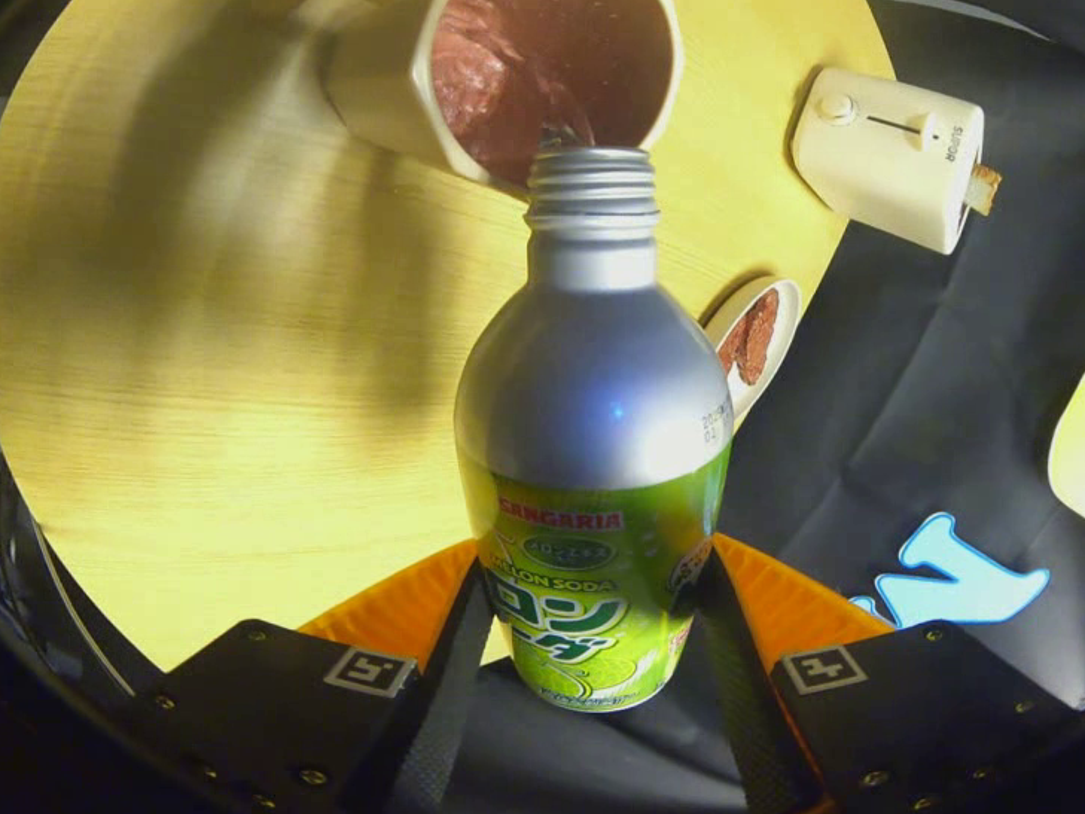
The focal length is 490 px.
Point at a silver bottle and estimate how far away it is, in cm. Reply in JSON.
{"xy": [594, 395], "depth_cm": 8.6}
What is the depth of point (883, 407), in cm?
60.2
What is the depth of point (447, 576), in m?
0.12
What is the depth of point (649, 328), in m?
0.09
